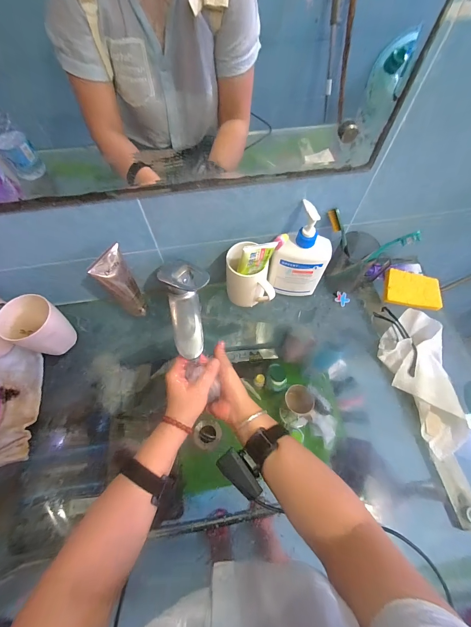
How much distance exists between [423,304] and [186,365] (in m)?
0.478

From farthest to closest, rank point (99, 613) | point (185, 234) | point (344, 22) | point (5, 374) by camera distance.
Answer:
point (344, 22) → point (5, 374) → point (185, 234) → point (99, 613)

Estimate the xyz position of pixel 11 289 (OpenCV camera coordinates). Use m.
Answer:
(-0.406, -0.043, 0.486)

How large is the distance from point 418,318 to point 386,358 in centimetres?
11.0

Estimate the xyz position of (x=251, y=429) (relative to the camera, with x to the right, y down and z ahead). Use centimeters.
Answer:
(2.3, 17.5, 40.3)

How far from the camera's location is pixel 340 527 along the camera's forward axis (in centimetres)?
29.7

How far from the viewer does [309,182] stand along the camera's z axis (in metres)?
0.375

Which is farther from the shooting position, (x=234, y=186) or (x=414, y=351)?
(x=414, y=351)

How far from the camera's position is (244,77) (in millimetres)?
650

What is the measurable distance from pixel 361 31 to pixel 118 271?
1.835 m

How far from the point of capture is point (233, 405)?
0.436 meters

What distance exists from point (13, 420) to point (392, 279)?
72.6 centimetres

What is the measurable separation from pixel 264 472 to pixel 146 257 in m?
0.396

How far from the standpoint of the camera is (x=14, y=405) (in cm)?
44.5

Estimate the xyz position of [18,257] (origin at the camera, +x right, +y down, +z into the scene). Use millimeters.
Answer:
(-350, -90, 434)

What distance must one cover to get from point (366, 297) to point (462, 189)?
233mm

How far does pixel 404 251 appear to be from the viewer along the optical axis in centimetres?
61.5

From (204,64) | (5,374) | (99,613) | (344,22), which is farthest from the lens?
(344,22)

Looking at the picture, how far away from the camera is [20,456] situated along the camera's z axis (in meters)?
0.415

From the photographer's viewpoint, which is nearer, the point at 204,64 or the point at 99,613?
the point at 99,613

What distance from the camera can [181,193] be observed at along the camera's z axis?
356 millimetres

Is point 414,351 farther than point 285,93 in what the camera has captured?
No

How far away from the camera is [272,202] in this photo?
15.35 inches
